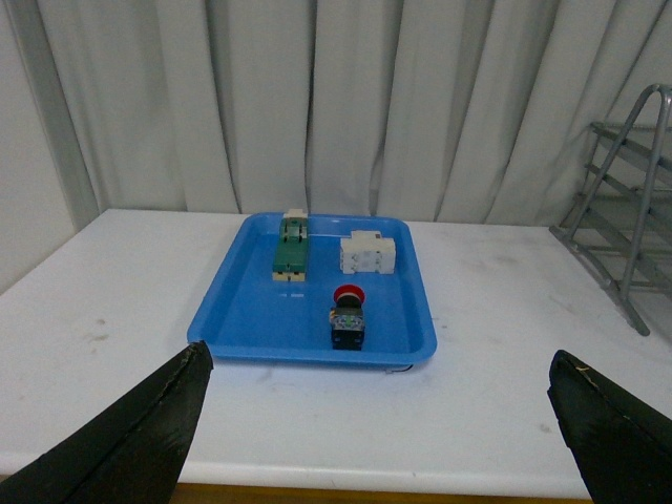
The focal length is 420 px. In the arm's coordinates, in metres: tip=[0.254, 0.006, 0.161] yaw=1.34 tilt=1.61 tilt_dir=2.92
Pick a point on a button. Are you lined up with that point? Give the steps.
Button: at (347, 316)
Where the gripper would land if lowered vertically: below the picture
Gap right in the picture ≈ 0.010 m
Gap up in the picture ≈ 0.302 m
Picture right, in the arm's axes = (cos(yaw), sin(yaw)) = (cos(1.34), sin(1.34)) = (0.229, 0.973)
Picture up, in the arm's axes = (-sin(yaw), cos(yaw)) = (-0.973, 0.229)
Move = gap right × picture right + gap up × picture up = 0.010 × (0.229, 0.973) + 0.302 × (-0.973, 0.229) = (-0.292, 0.079) m
Goal = tip + move = (0.254, 0.006) + (-0.292, 0.079) = (-0.038, 0.085) m
Length of the move = √((-0.292)² + 0.079²) = 0.302 m
Lined up (within 0.02 m)? 0.302 ≥ 0.02, so no
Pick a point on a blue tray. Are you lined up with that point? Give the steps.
Blue tray: at (253, 316)
Where the gripper would land if lowered vertically: below the picture
Gap right in the picture ≈ -0.101 m
Gap up in the picture ≈ 0.339 m
Picture right, in the arm's axes = (cos(yaw), sin(yaw)) = (cos(1.34), sin(1.34)) = (0.229, 0.973)
Picture up, in the arm's axes = (-sin(yaw), cos(yaw)) = (-0.973, 0.229)
Move = gap right × picture right + gap up × picture up = -0.101 × (0.229, 0.973) + 0.339 × (-0.973, 0.229) = (-0.353, -0.021) m
Goal = tip + move = (0.254, 0.006) + (-0.353, -0.021) = (-0.099, -0.015) m
Length of the move = √((-0.353)² + (-0.021)²) = 0.354 m
Lined up (within 0.02 m)? 0.354 ≥ 0.02, so no
